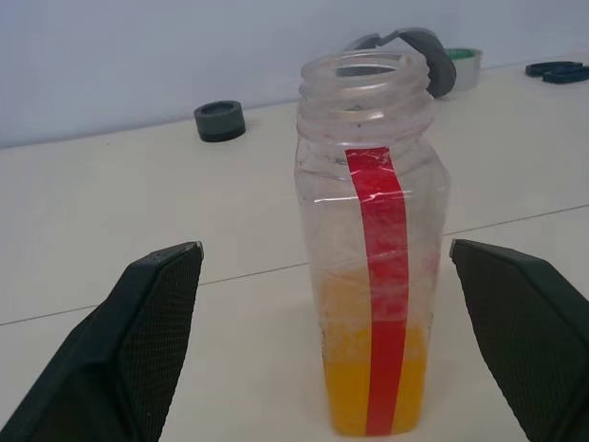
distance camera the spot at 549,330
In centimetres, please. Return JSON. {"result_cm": 6.5}
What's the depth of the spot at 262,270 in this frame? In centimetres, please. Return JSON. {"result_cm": 25.8}
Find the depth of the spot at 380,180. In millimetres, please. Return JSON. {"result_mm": 104}
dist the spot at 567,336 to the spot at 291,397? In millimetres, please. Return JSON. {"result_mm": 141}
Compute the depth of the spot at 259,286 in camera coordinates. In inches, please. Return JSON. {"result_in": 9.7}
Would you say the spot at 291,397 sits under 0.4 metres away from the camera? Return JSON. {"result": true}
